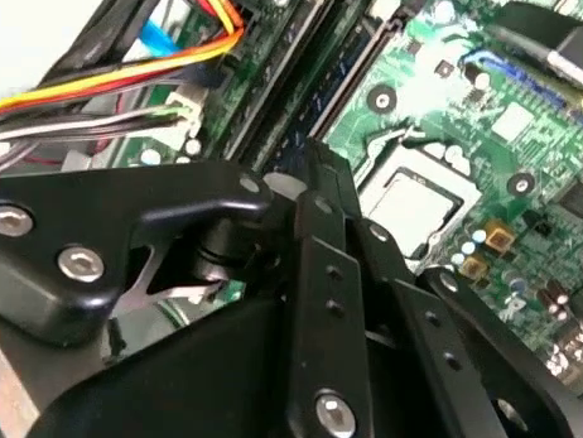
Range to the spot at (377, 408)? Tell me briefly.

It's 0.080 m away.

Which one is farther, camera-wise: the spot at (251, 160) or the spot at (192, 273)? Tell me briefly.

I'd go with the spot at (251, 160).

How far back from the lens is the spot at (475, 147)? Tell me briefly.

That's 0.209 m.

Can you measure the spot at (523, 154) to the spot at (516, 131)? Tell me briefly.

approx 0.012 m

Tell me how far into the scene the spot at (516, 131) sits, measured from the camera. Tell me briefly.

The depth is 0.205 m.

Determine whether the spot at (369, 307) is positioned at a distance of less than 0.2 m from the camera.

yes

